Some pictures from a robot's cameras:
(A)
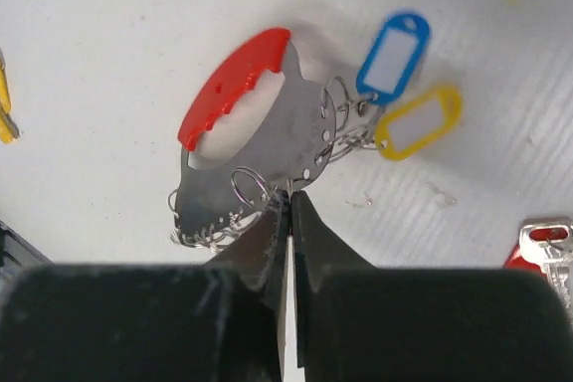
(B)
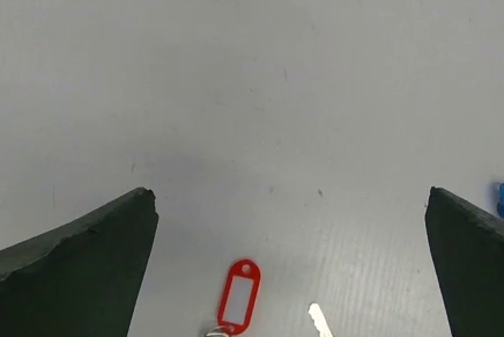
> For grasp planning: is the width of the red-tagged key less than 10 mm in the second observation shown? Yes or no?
no
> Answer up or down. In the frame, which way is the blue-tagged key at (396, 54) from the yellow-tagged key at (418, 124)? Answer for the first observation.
up
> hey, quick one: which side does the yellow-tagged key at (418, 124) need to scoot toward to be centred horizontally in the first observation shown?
left
